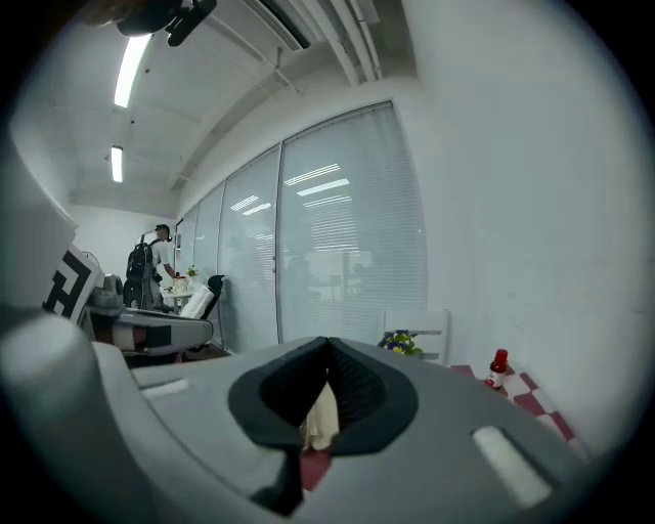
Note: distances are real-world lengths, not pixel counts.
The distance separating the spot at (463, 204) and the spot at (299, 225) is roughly 1062 mm.
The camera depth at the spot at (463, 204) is 642 mm.
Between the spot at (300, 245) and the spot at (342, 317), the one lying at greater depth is the spot at (300, 245).
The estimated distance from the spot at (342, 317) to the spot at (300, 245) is 594 mm.
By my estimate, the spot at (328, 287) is 1018 mm from the camera.
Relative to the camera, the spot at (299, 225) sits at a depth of 1141 mm.
